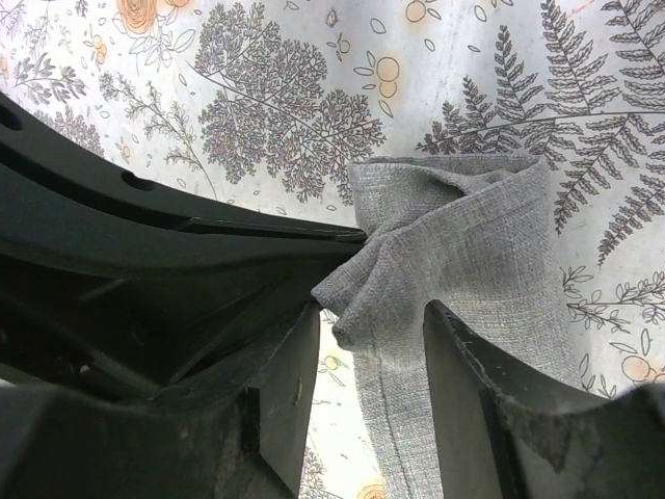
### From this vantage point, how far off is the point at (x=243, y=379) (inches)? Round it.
3 inches.

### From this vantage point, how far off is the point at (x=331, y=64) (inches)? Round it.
8 inches.

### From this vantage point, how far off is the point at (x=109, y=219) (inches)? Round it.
4 inches.

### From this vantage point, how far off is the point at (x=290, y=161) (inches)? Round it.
9 inches.

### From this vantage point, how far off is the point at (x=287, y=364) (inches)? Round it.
4 inches.

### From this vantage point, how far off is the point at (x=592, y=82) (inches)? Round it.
6 inches.

